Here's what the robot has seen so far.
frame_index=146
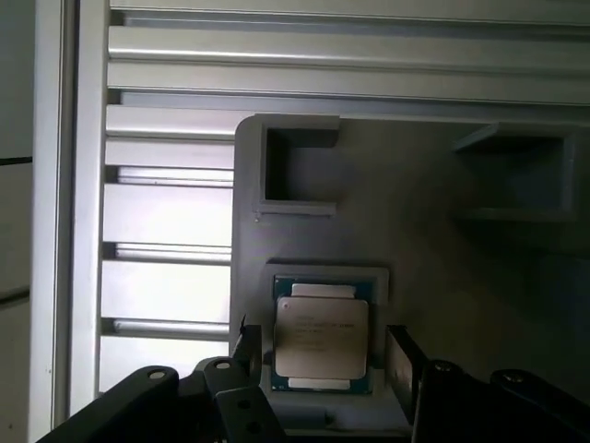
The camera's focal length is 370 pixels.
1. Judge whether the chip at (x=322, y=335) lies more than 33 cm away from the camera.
no
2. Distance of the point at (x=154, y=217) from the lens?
around 18.7 cm
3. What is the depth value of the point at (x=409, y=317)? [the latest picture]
around 18.0 cm
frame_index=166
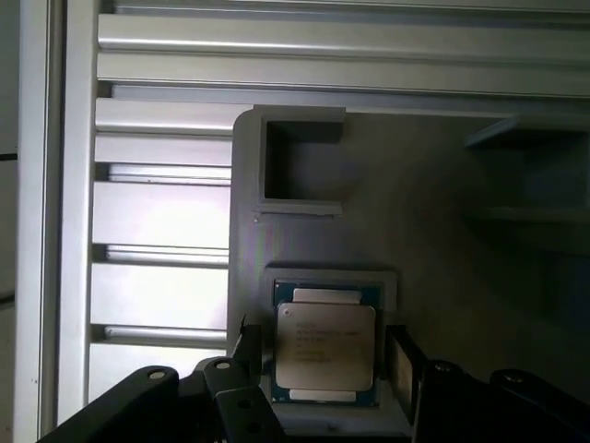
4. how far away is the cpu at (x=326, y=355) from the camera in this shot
around 15.5 cm
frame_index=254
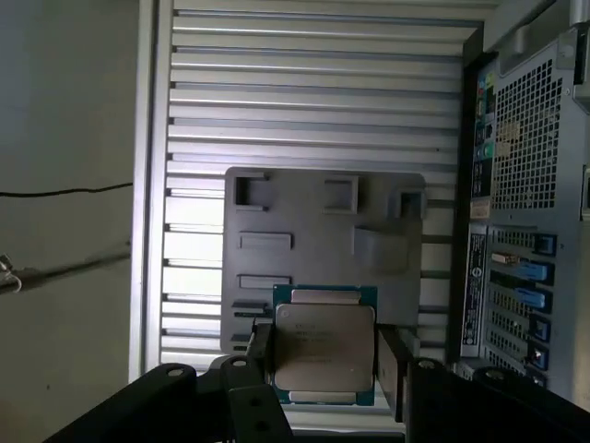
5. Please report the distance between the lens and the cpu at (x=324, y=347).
around 15.6 cm
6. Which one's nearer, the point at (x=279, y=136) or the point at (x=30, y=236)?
the point at (x=279, y=136)
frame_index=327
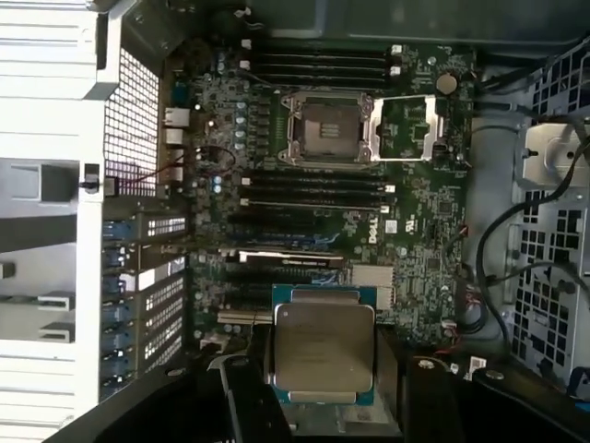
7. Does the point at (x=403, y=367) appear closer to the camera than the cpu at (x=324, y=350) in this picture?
yes
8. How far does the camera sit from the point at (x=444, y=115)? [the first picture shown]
around 18.4 cm
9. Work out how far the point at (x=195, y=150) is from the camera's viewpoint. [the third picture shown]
around 40.5 cm
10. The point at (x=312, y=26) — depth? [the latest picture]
around 35.0 cm
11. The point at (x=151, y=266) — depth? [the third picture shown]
around 41.1 cm
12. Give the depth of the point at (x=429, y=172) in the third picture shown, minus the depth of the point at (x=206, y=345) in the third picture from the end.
22.3 cm
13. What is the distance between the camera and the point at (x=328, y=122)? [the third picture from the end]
around 13.0 cm
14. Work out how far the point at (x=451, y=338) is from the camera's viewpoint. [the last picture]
around 37.9 cm
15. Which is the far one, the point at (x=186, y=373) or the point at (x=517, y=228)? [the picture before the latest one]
the point at (x=517, y=228)
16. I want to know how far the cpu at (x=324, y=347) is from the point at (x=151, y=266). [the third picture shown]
around 30.9 cm
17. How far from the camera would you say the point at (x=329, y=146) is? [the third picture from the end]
around 16.6 cm
